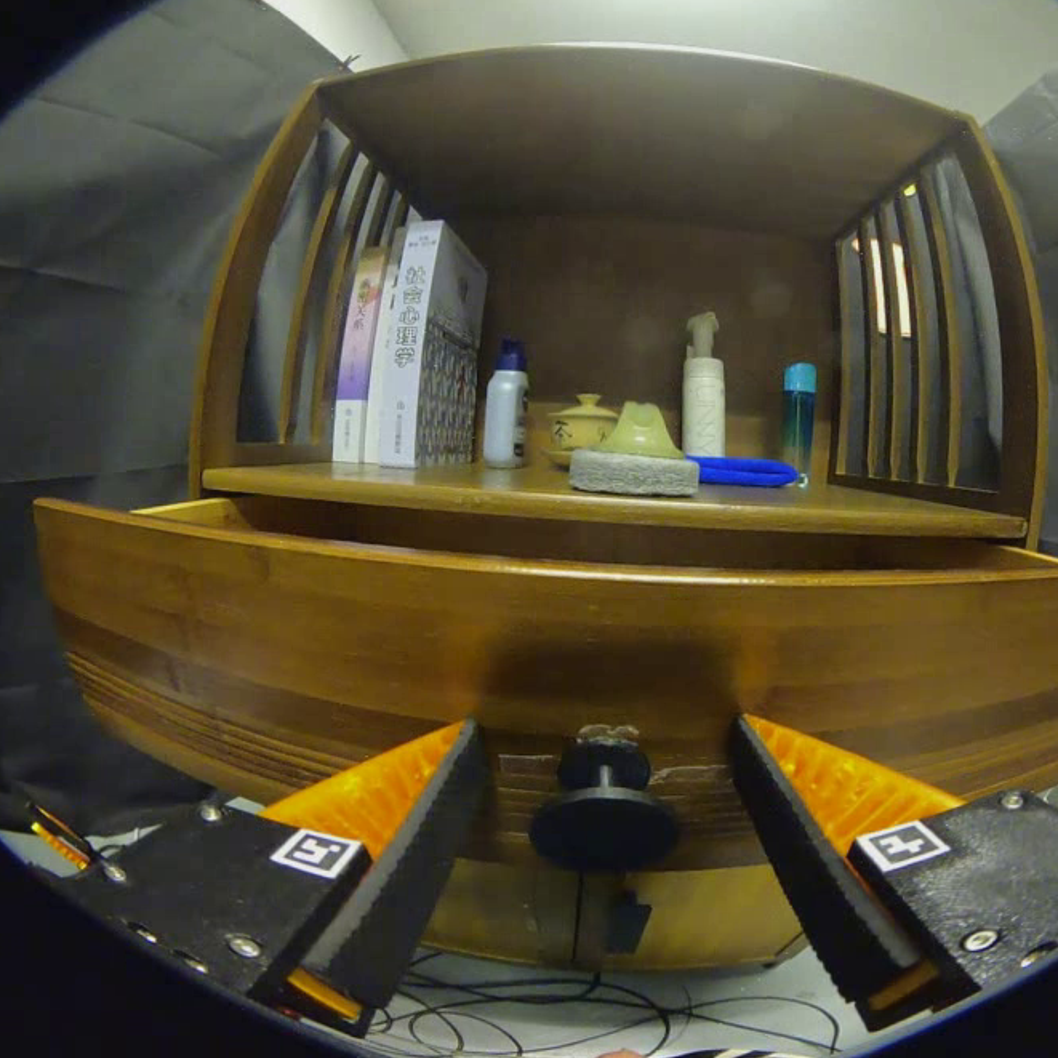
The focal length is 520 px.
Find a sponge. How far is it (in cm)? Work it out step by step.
Location: (633, 474)
Edges: (570, 467), (698, 481)
Apparent size = √((698 - 570)² + (481 - 467)²) = 129 px
Physical size ≈ 7.0 cm
Distance from the camera = focal length · physical size / apparent size = 520 · 7.0 / 129 = 28.2 cm
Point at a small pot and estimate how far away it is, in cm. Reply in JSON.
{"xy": [583, 423], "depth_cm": 48.3}
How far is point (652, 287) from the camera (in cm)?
58.5
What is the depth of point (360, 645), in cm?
14.2
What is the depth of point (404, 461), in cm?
40.4
